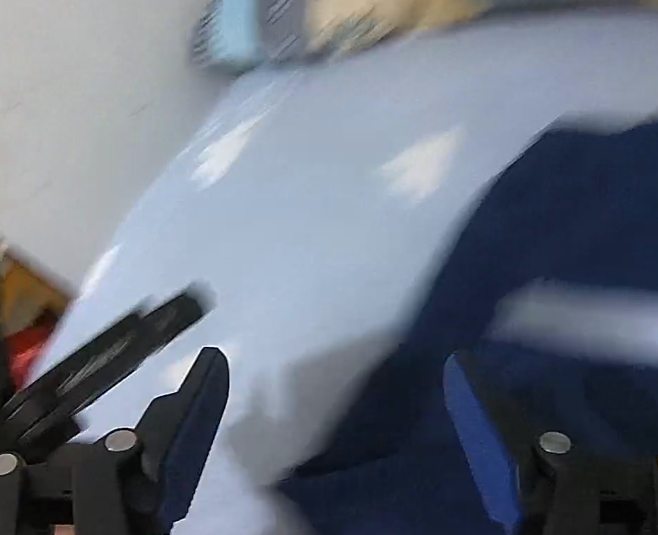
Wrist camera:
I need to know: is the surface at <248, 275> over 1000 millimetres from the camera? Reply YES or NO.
NO
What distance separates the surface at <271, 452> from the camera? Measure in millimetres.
292 millimetres
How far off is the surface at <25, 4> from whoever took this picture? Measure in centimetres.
54.0 centimetres
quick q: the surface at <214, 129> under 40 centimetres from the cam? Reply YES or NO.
NO
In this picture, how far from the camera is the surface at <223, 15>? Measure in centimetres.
69.6 centimetres
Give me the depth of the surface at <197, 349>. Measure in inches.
16.1 inches
